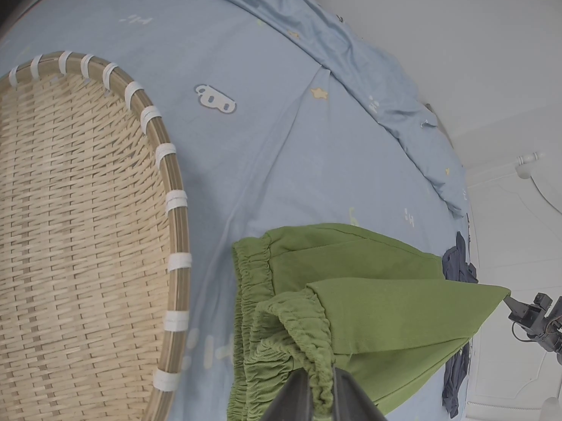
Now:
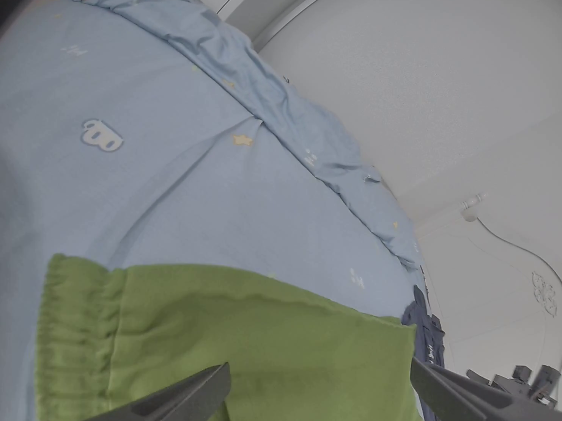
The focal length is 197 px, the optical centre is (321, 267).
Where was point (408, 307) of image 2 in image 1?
[449, 250]
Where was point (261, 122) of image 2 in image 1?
[329, 72]
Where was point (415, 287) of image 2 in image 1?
[458, 233]
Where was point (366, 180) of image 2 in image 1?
[423, 125]
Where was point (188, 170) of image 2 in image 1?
[290, 126]
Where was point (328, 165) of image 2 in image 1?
[389, 111]
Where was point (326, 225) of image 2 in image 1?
[388, 169]
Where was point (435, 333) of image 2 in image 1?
[469, 279]
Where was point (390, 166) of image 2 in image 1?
[447, 106]
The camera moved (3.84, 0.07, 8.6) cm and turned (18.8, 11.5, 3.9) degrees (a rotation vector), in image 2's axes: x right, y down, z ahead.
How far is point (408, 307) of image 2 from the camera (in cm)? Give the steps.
In image 1: (449, 250)
Lens distortion: too large to triangulate
Estimated depth ≈ 56.9 cm
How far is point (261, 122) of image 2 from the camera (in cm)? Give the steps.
In image 1: (329, 72)
Lens distortion: too large to triangulate
Estimated depth ≈ 32.6 cm
